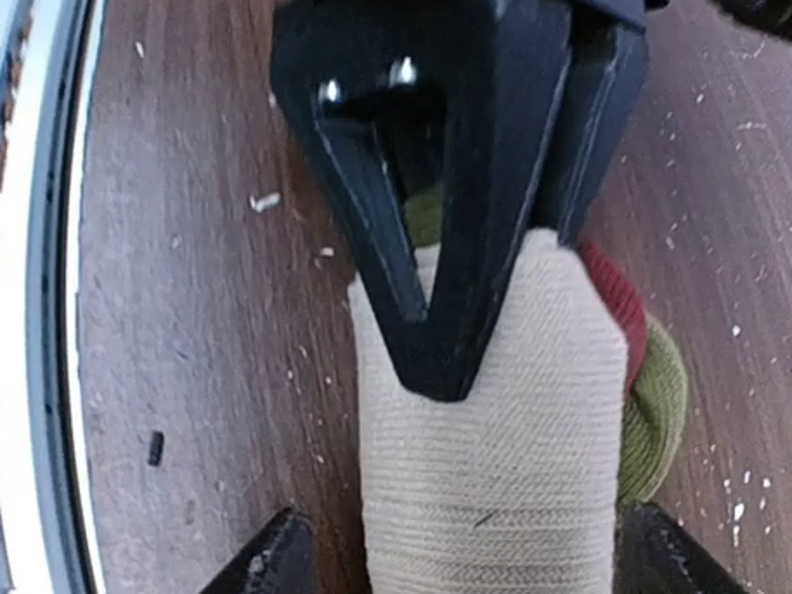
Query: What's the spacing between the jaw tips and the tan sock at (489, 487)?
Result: It's 11 millimetres.
